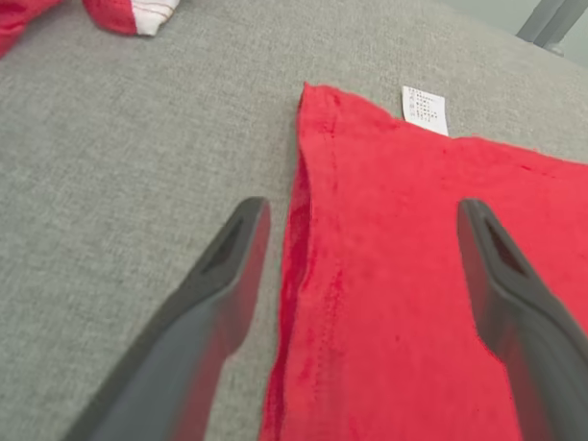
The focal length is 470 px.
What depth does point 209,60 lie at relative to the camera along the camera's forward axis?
0.712ft

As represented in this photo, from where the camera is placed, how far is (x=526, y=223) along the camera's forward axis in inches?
8.51

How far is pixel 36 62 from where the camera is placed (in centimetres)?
19.0

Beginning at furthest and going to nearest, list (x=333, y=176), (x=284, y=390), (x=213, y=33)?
(x=213, y=33) → (x=333, y=176) → (x=284, y=390)

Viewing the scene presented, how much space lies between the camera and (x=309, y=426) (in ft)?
0.468

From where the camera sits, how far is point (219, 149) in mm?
190

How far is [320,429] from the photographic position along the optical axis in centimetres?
14.3

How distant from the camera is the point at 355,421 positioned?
0.147 m

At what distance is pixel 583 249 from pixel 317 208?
0.136 m

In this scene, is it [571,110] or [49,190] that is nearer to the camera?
[49,190]

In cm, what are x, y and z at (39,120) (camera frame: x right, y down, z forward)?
(-9.0, -3.6, 17.6)

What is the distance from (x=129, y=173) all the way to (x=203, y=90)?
5.4cm

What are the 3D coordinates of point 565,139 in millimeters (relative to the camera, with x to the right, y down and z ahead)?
(162, -48, 263)

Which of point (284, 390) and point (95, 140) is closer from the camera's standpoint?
point (284, 390)

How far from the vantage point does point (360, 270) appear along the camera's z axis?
17.7cm

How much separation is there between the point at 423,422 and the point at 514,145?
16.2cm

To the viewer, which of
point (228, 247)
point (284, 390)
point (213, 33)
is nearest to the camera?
point (228, 247)

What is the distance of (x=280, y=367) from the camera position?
152 millimetres

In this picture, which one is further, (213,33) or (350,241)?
(213,33)

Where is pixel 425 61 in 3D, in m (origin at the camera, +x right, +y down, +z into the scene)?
(0.079, -0.095, 0.272)

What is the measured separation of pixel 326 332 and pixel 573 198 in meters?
0.160

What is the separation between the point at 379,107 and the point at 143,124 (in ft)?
0.370

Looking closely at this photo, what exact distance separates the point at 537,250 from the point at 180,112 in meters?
0.169
